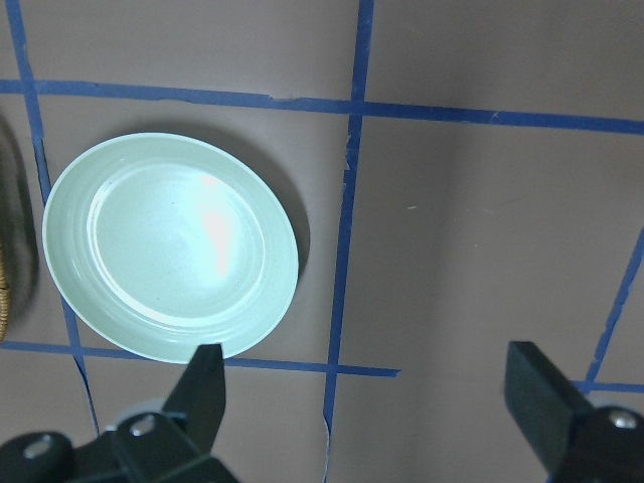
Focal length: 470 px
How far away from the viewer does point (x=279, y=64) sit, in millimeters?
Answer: 328 mm
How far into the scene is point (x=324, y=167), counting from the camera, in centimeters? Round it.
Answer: 36 cm
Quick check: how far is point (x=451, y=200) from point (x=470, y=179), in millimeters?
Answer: 21 mm
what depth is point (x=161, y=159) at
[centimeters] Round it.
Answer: 35 cm
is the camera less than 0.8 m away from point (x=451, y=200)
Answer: yes
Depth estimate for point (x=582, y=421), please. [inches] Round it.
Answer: 4 in
